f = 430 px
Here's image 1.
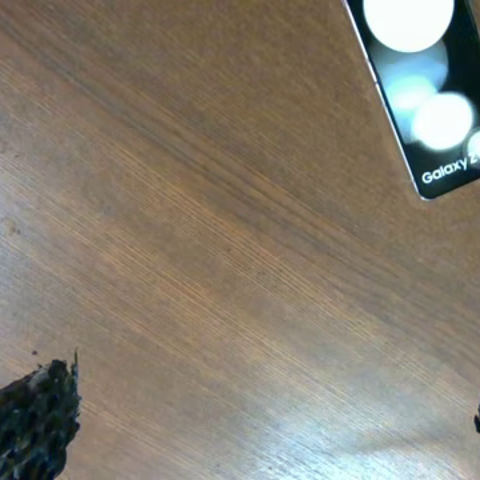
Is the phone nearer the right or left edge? right
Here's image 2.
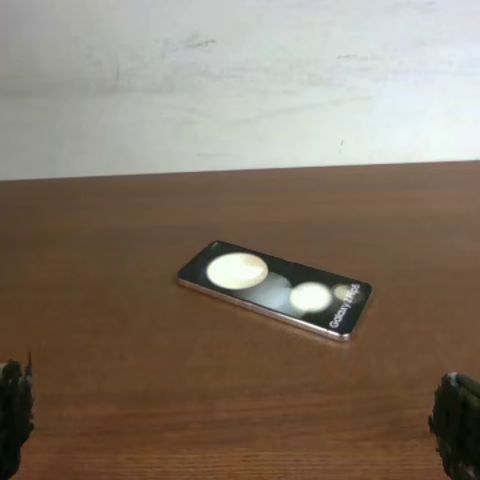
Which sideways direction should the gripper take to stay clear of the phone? left
